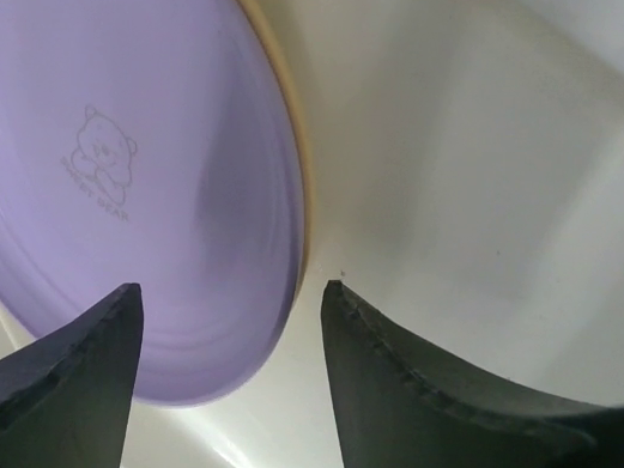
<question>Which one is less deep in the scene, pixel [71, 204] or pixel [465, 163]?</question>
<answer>Pixel [465, 163]</answer>
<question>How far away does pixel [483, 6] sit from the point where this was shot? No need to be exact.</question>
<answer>136 millimeters</answer>
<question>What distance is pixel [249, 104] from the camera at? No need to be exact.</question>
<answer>162 millimeters</answer>
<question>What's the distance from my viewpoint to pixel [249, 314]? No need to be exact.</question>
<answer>193 millimeters</answer>
